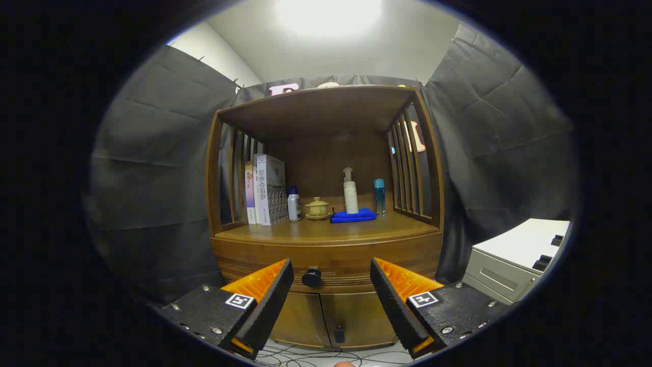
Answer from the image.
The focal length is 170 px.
The segment joining the pump bottle seen at (350,193) and the small white bottle seen at (293,204) has a length of 19.7 cm.
The dark round knob seen at (311,278) and the lidded pot seen at (317,208) sit about 29.8 cm from each other.
The picture puts the countertop stand books seen at (265,190) at a depth of 47.5 cm.
The camera depth at the blue cloth seen at (354,216) is 49.3 cm.
The camera sees the spot at (349,311) at a depth of 28.9 cm.
The camera's distance to the spot at (397,73) is greater than its distance to the lidded pot seen at (317,208) by 70.1 cm.
The brown wooden cabinet seen at (326,244) sits 30.7 cm from the camera.
